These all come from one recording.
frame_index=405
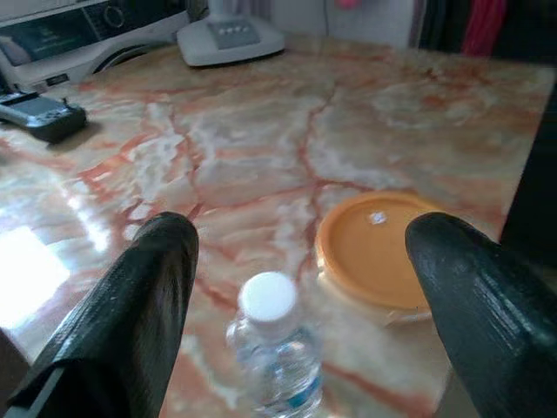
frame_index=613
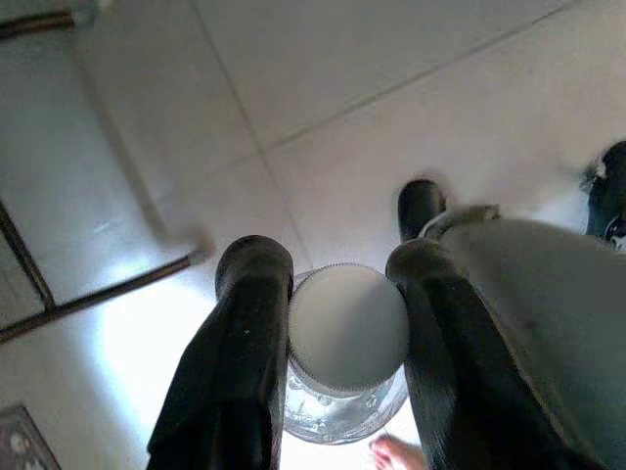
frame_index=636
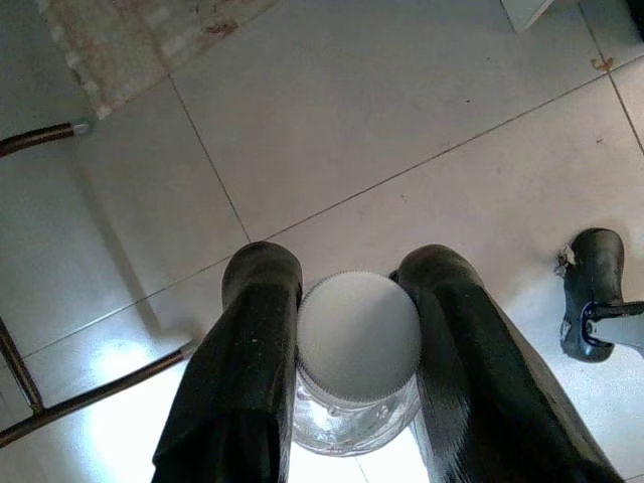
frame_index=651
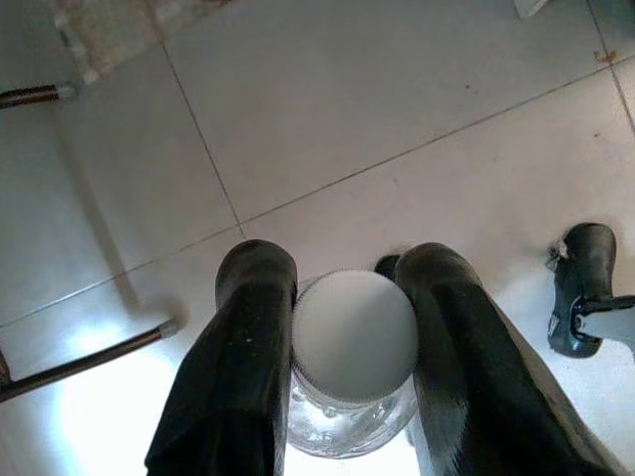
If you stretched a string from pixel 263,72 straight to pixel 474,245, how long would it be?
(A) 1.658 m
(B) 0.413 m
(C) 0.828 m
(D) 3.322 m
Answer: B
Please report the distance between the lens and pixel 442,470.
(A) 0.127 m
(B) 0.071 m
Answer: B
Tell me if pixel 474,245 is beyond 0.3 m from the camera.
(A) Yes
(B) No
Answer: A
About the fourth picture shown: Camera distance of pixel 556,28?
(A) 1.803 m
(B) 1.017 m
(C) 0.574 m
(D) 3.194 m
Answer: C
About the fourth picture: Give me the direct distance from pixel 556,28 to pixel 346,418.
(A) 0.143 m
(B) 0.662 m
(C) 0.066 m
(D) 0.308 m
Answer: B
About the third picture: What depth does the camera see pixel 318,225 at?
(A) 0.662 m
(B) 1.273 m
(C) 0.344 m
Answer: A
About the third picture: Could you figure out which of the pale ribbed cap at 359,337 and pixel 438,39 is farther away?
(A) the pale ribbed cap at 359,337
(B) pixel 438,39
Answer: B
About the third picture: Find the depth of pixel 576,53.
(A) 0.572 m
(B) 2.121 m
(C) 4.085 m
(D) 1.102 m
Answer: A
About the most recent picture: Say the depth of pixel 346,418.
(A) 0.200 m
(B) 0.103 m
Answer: B
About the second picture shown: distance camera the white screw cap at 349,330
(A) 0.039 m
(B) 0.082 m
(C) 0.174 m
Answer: B
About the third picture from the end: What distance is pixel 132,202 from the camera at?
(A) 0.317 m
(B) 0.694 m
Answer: B
